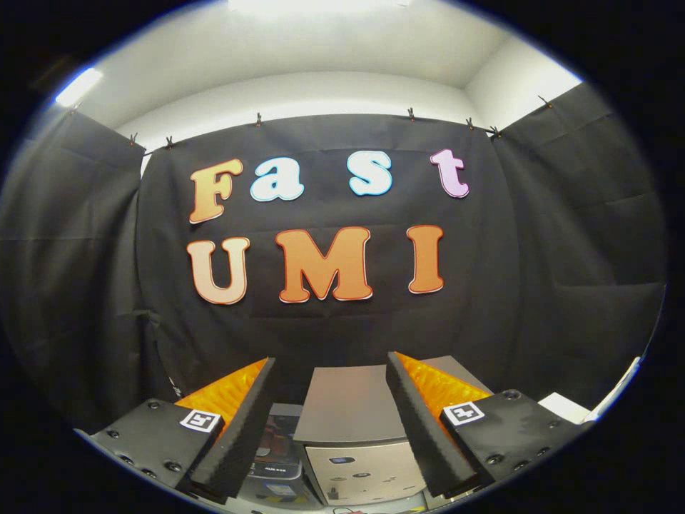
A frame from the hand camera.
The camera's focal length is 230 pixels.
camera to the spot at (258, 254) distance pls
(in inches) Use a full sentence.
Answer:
The distance between the lens and the spot at (258, 254) is 35.5 inches.
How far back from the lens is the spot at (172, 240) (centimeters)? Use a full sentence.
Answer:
The z-distance from the camera to the spot at (172, 240) is 91.6 centimeters.
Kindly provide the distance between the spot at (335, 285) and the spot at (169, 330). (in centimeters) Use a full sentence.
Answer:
As the crow flies, the spot at (335, 285) to the spot at (169, 330) is 88.2 centimeters.
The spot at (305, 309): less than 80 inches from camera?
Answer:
Yes.
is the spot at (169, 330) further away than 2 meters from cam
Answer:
No.
